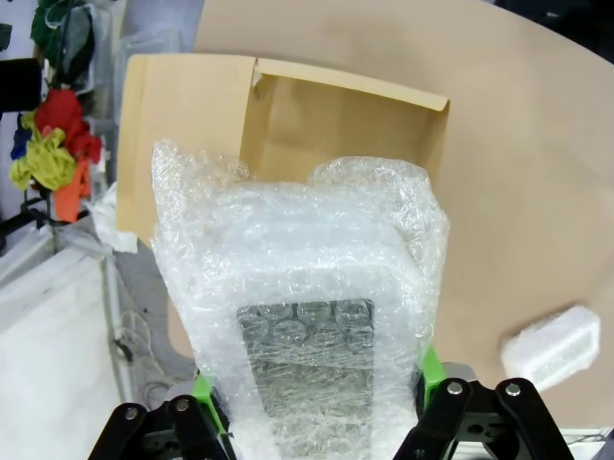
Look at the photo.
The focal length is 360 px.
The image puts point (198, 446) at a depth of 3.3 in.
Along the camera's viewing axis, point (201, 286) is 3.8 in out.
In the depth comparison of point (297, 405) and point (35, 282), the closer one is point (297, 405).
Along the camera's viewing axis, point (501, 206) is 15.9 in out.
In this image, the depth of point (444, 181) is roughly 16.1 in.
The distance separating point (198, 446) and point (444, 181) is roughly 15.5 in.
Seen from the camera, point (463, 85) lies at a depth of 14.4 in.
